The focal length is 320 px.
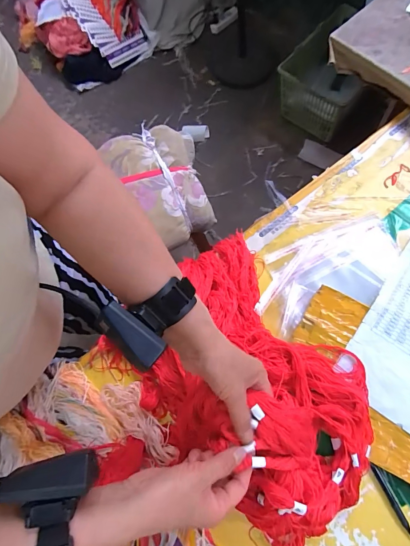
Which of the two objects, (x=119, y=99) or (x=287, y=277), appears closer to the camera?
(x=287, y=277)

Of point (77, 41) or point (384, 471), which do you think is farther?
point (77, 41)

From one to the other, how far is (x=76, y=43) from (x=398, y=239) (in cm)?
160.2

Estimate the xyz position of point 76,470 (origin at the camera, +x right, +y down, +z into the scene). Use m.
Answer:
(-0.107, 0.167, 0.274)

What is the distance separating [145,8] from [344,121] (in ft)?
3.545

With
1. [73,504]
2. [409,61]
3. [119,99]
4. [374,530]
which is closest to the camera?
[73,504]

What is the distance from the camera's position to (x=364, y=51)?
59.6 centimetres

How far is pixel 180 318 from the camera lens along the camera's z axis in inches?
12.63

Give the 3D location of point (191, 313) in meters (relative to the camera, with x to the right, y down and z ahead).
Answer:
(-0.013, 0.041, 0.322)

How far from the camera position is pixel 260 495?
377 millimetres

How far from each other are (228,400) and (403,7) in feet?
2.614

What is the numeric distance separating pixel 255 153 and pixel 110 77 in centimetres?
76.6

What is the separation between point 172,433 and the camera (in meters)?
0.468

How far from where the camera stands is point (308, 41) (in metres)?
1.247

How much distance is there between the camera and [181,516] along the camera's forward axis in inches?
11.33

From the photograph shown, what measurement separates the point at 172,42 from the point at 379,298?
152.7 centimetres

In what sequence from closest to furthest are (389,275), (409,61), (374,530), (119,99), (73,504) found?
1. (73,504)
2. (374,530)
3. (389,275)
4. (409,61)
5. (119,99)

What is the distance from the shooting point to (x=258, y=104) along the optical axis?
143.8cm

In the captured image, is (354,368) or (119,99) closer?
(354,368)

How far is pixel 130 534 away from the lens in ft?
0.892

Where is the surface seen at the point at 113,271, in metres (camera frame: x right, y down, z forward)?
(-0.087, -0.001, 0.319)

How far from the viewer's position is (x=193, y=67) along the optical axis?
59.36 inches
